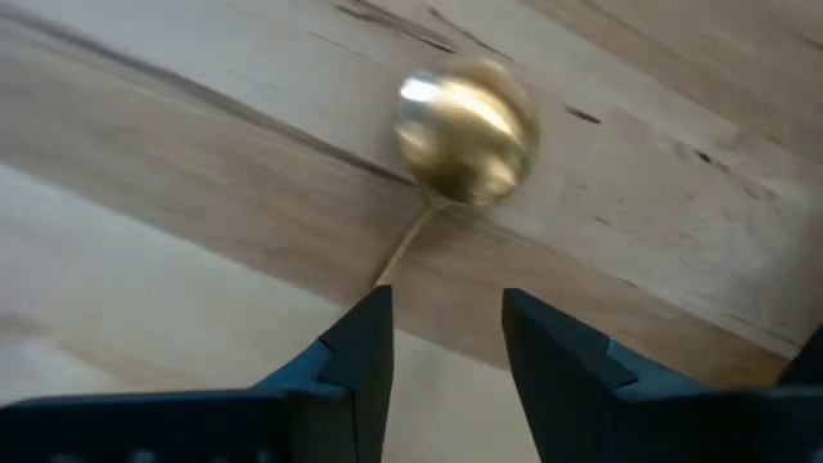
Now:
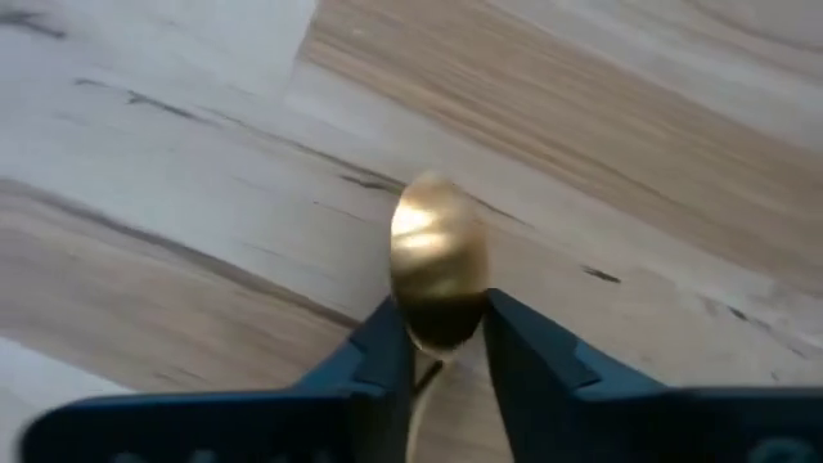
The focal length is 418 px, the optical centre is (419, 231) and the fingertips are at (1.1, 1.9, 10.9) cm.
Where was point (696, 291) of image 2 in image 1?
[667, 134]
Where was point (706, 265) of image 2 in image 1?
[680, 110]
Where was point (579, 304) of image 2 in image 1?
[560, 143]
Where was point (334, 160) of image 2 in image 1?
out of view
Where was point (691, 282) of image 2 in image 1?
[663, 125]
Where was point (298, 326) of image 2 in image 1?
[296, 160]
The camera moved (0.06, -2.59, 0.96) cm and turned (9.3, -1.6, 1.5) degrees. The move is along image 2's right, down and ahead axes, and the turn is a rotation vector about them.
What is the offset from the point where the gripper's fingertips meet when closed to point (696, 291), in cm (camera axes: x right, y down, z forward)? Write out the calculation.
In image 1: (667, 134)
Lens distortion: small
With the camera's turn undone = (667, 134) rotated by (-9.3, 1.6, -1.5) degrees = (675, 196)
Parallax in y = 196 - 291 = -95 px
Pixels from centre = 196 - 231 = -35 px
Depth = (focal length × move down - pixels from centre × move ahead) / parallax = (418 × (-2.59) - (-35) × 0.96) / (-95) = (-1082.62 - (-33.6)) / (-95) = -1049.02 / (-95) = 11.0 cm
Right of the camera = (x - centre x) × depth / focal length = (696 - 419) × 11.0 / 418 = 7.3 cm
Down from the camera = (y - centre y) × depth / focal length = (291 - 231) × 11.0 / 418 = 1.6 cm
From the fingertips = (right, down, depth) - fingertips = (7.3, 1.6, 11.0) - (1.1, 1.9, 10.9) = (6.2, -0.3, 0.1) cm
Is that point where the fingertips would close? no
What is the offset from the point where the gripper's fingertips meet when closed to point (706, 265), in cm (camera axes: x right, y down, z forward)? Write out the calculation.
In image 1: (680, 110)
Lens distortion: small
With the camera's turn undone = (680, 110) rotated by (-9.3, 1.6, -1.5) degrees = (685, 173)
Parallax in y = 173 - 265 = -92 px
Pixels from centre = 173 - 231 = -58 px
Depth = (focal length × move down - pixels from centre × move ahead) / parallax = (418 × (-2.59) - (-58) × 0.96) / (-92) = (-1082.62 - (-55.68)) / (-92) = -1026.94 / (-92) = 11.2 cm
Right of the camera = (x - centre x) × depth / focal length = (706 - 419) × 11.2 / 418 = 7.7 cm
Down from the camera = (y - centre y) × depth / focal length = (265 - 231) × 11.2 / 418 = 0.9 cm
From the fingertips = (right, down, depth) - fingertips = (7.7, 0.9, 11.2) - (1.1, 1.9, 10.9) = (6.6, -1.0, 0.3) cm
Is that point where the fingertips would close? no
